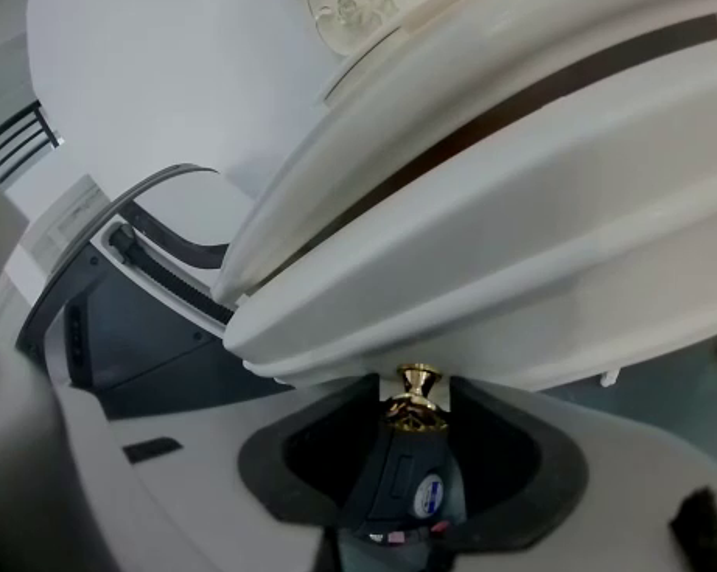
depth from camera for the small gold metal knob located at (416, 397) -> 9.9 centimeters
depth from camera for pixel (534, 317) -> 6.8 centimeters
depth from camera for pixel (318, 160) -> 8.0 centimeters
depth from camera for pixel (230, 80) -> 46.8 centimeters
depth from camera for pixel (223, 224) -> 49.7 centimeters
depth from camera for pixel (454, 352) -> 9.2 centimeters
